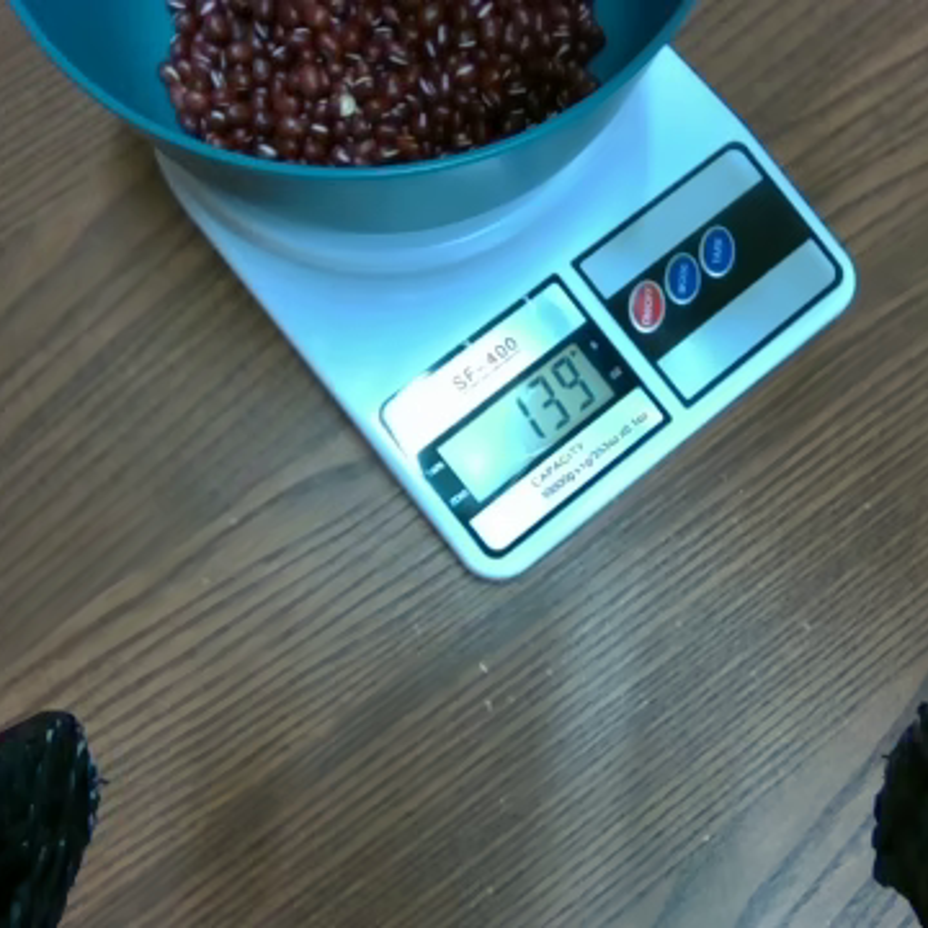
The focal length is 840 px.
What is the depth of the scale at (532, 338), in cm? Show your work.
Actual span ≈ 15.1 cm
Edge pixels: (323, 382), (704, 82)
Span in pixels = √((704 − 323)² + (382 − 82)²) = 485 px
Depth = focal length × actual span ÷ span in pixels = 840 × 15.1 ÷ 485 = 26.2 cm
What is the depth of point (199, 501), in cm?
25.6
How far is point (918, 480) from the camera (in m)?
0.263
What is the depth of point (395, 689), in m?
0.247
